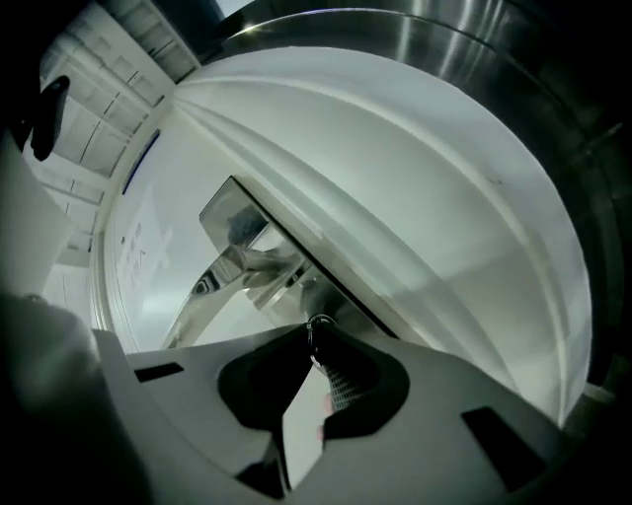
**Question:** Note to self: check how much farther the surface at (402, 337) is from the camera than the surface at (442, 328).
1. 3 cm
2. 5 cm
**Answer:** 1.

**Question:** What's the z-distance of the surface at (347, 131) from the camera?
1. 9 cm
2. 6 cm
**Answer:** 1.

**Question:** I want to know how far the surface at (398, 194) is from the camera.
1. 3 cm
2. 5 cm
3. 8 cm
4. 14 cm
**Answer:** 3.

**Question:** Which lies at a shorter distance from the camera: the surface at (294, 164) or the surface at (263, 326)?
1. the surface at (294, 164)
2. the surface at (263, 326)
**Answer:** 1.

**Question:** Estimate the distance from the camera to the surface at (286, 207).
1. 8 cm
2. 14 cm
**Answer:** 2.

